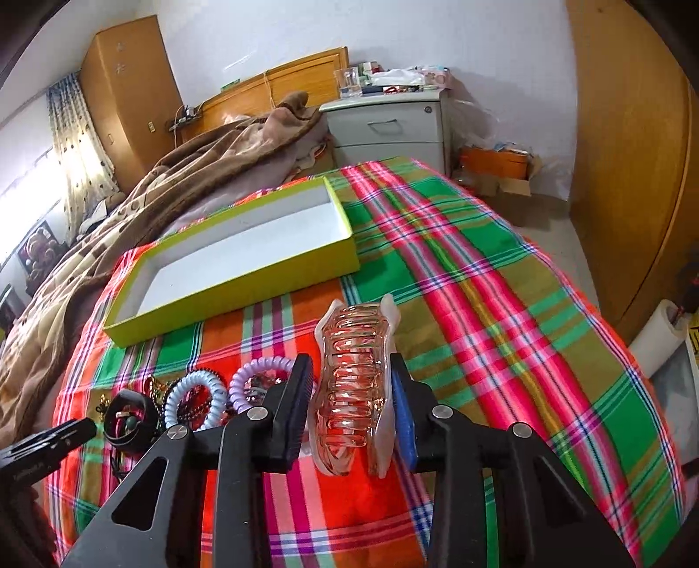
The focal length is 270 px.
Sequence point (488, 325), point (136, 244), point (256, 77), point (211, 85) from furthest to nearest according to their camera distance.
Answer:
point (211, 85), point (256, 77), point (136, 244), point (488, 325)

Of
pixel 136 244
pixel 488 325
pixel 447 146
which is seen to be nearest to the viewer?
pixel 488 325

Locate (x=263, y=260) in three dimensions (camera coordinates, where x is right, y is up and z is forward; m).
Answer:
(-0.085, 0.023, 0.258)

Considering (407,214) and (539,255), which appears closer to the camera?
(539,255)

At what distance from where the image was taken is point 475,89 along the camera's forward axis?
86.1cm

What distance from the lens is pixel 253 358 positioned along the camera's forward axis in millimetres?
176

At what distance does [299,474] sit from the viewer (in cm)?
11.5

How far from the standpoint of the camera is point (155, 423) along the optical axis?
0.14 metres

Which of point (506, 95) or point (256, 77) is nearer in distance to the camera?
point (506, 95)

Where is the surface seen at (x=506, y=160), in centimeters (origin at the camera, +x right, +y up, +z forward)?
(61.7, 49.1, 85.2)

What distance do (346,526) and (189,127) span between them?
2.24 metres

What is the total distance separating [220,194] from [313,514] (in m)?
0.67

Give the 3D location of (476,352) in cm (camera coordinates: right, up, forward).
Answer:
(7.7, -4.1, 14.8)

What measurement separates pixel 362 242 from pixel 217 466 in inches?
8.61

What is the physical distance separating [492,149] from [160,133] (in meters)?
2.13

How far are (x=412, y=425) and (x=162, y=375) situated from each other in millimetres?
207

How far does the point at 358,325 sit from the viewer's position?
0.13m

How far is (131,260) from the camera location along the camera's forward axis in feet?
1.18

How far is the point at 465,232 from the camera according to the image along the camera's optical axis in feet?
0.75

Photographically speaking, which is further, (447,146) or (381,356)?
(447,146)

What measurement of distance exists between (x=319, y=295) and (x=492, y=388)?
5.54 inches

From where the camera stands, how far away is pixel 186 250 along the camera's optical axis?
1.029 feet

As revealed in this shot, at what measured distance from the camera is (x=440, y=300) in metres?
0.18
